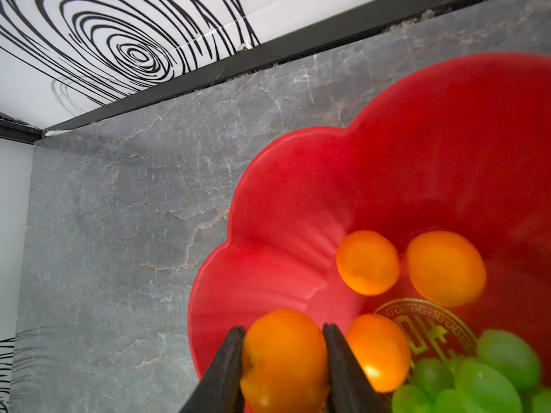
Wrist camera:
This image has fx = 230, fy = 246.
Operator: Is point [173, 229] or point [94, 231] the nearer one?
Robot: Point [173, 229]
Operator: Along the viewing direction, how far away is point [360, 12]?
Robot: 17.4 cm
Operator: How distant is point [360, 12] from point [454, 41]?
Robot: 7.8 cm
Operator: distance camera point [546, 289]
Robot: 10.0 cm
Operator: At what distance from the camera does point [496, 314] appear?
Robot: 10.9 cm
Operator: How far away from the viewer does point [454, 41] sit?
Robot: 12.8 cm
